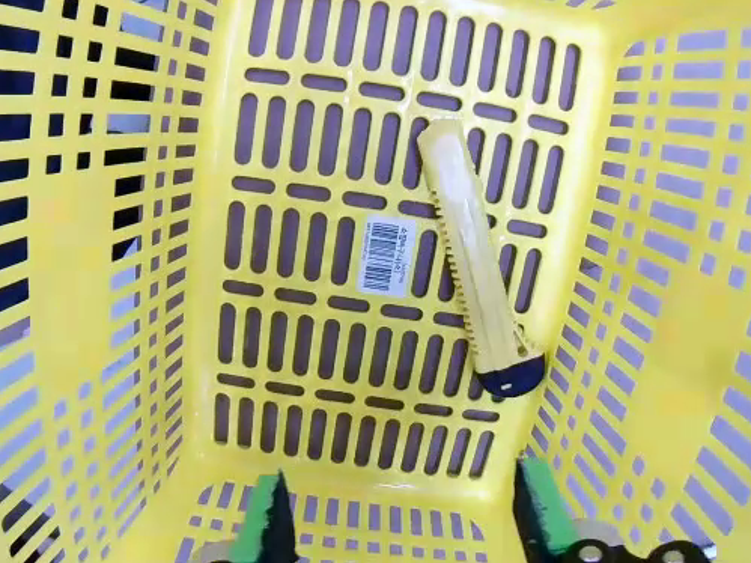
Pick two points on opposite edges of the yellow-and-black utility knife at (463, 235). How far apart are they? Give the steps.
True size ≈ 14.2 cm
Opposite edges: (426, 133), (521, 397)
Apparent size = √((521 - 426)² + (397 - 133)²) = 281 px
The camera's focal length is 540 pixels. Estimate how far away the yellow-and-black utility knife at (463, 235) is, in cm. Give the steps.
Distance = focal length × true size / apparent size = 540 × 14.2 / 281 = 27.3 cm
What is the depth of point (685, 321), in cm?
17.6
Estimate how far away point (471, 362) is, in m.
0.29
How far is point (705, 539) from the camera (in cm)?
14.7
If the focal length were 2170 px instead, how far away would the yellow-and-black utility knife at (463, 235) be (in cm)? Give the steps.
Distance = focal length × true size / apparent size = 2170 × 14.2 / 281 = 109.7 cm
